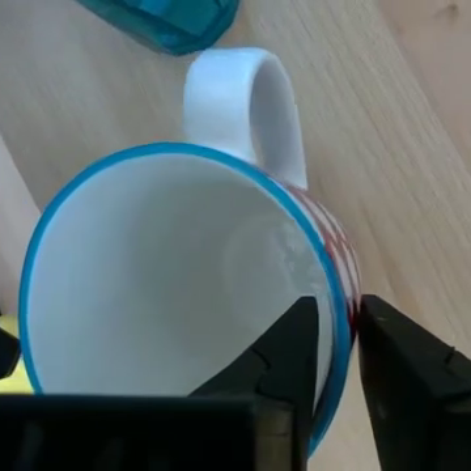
L/R of the mug at (178, 288) w.r.t. gripper: Left.
the mug at (178, 288) z distance from camera: 148 mm.
